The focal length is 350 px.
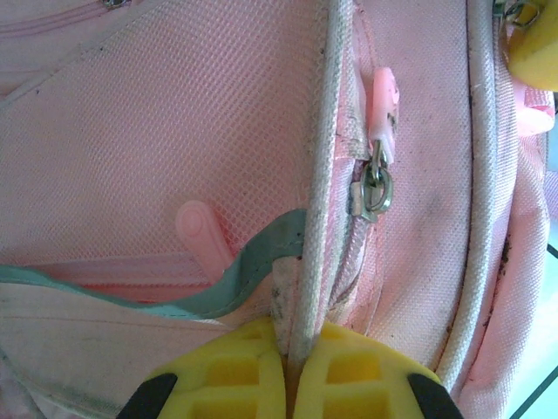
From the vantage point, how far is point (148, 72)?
0.331 ft

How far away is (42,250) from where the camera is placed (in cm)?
11.5

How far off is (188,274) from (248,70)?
0.061 m

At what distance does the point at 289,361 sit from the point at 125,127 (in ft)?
0.266

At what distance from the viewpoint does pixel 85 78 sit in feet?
0.360

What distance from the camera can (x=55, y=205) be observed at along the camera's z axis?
11.2cm

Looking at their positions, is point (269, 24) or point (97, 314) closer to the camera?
point (269, 24)

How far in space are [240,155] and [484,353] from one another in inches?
3.95

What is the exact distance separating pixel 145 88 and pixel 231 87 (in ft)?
0.091

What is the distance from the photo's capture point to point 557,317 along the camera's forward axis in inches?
7.93

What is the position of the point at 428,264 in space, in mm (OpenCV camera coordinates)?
(44, 15, 100)

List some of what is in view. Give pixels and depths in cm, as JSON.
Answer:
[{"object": "pale piping", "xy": [318, 193], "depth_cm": 7.7}]

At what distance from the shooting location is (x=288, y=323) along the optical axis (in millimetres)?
78

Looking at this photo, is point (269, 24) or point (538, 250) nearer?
point (269, 24)

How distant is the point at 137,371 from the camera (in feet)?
0.379

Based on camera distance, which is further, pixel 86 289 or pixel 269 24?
pixel 86 289

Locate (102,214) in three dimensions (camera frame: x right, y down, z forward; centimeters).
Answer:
(-5.3, 0.1, 10.4)

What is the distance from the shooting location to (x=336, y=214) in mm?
83
